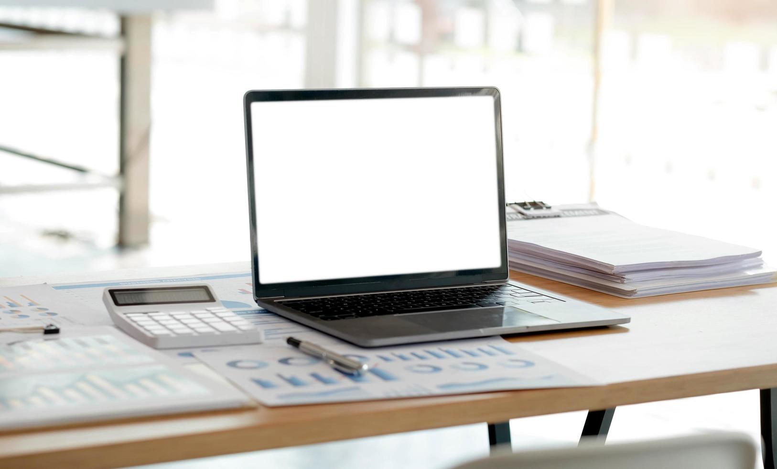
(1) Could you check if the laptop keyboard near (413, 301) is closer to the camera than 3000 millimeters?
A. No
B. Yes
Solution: B.
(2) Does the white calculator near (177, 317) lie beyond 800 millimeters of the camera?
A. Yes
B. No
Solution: A.
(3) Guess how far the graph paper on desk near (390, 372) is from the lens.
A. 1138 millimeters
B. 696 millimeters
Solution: A.
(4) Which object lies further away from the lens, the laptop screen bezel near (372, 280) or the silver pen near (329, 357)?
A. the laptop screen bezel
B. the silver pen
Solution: A.
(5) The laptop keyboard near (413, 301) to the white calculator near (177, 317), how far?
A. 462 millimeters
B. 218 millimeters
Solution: B.
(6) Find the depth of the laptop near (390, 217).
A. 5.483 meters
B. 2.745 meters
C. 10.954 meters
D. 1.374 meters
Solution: D.
